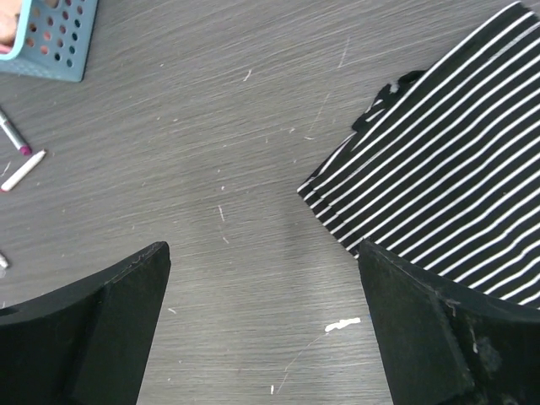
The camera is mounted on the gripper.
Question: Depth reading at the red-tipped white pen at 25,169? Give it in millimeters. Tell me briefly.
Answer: 401mm, roughly.

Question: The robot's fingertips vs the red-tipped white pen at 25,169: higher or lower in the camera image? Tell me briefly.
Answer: In the camera image, the robot's fingertips appear lower than the red-tipped white pen at 25,169.

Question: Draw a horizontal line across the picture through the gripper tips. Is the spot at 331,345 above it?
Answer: No.

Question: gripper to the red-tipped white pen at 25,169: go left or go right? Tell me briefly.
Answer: Left, I think.

